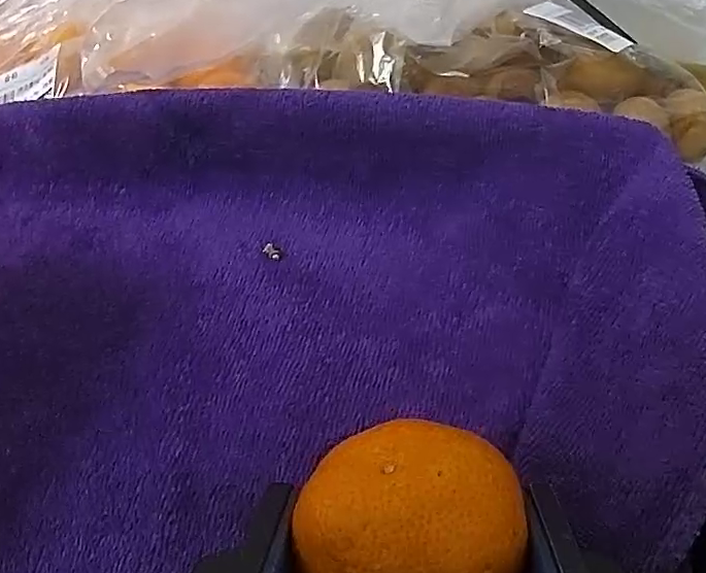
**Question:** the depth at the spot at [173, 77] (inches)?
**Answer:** 8.1 inches.

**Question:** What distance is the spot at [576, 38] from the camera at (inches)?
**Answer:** 7.7 inches.

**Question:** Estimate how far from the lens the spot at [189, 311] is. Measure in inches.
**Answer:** 6.8 inches.

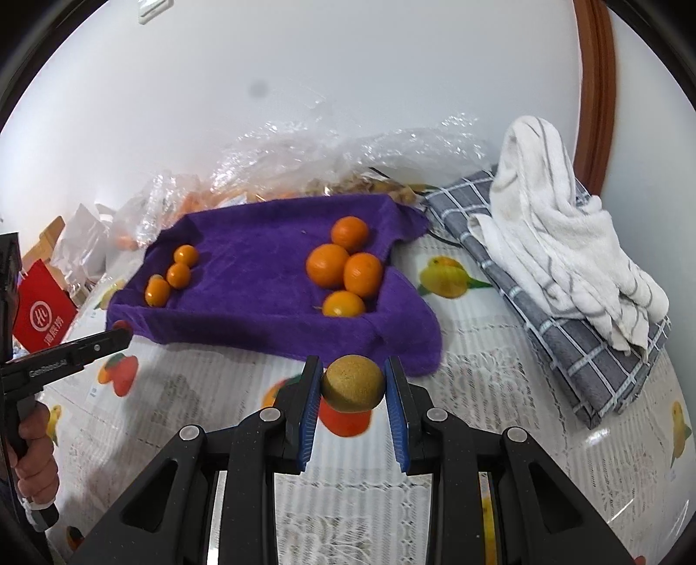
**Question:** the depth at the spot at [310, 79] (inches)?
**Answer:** 12.5 inches.

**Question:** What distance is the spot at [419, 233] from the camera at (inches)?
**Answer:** 12.4 inches.

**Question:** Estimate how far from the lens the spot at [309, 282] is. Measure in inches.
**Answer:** 10.4 inches.

